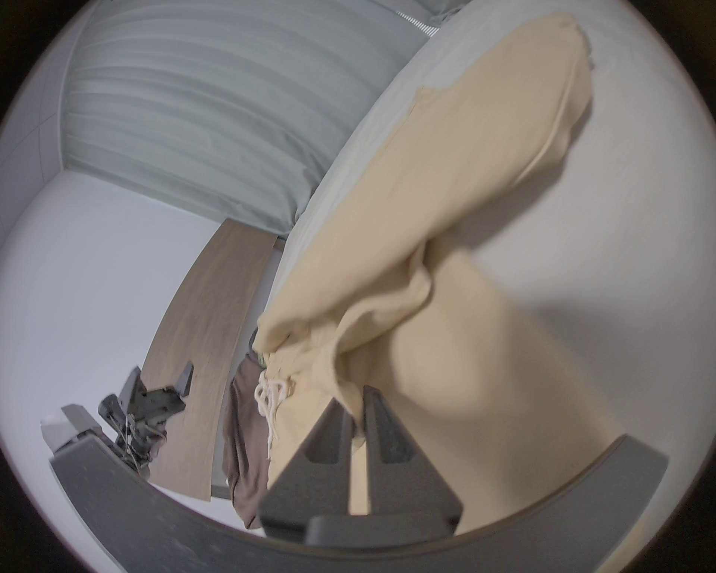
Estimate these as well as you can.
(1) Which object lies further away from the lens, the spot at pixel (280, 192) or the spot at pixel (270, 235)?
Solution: The spot at pixel (270, 235)
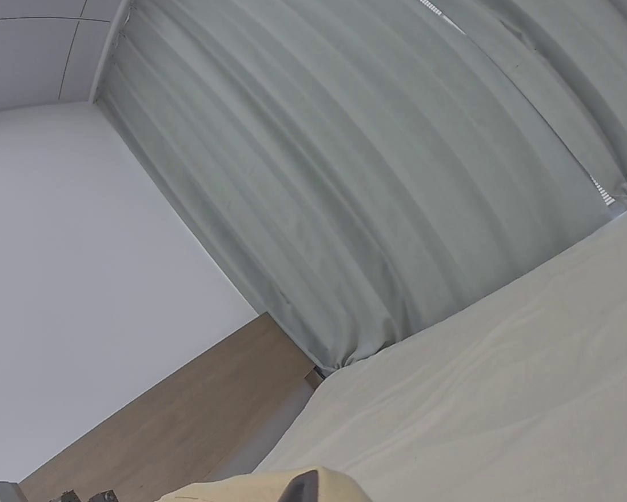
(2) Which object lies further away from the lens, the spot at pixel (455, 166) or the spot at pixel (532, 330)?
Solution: The spot at pixel (455, 166)
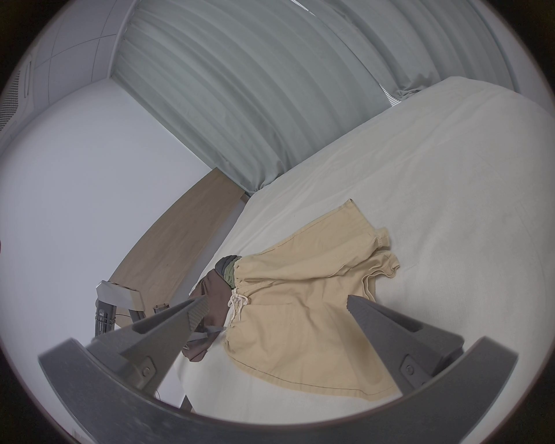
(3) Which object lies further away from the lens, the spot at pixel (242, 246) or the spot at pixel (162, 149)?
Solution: The spot at pixel (162, 149)
